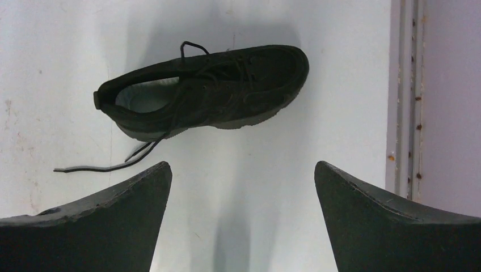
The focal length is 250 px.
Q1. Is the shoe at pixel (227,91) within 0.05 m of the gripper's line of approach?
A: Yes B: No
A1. B: No

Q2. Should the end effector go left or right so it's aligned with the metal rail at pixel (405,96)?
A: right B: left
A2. A: right

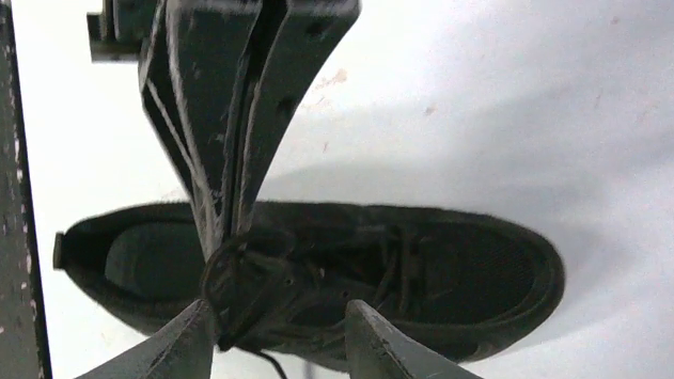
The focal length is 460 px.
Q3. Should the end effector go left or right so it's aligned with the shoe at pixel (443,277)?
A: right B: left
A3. A: right

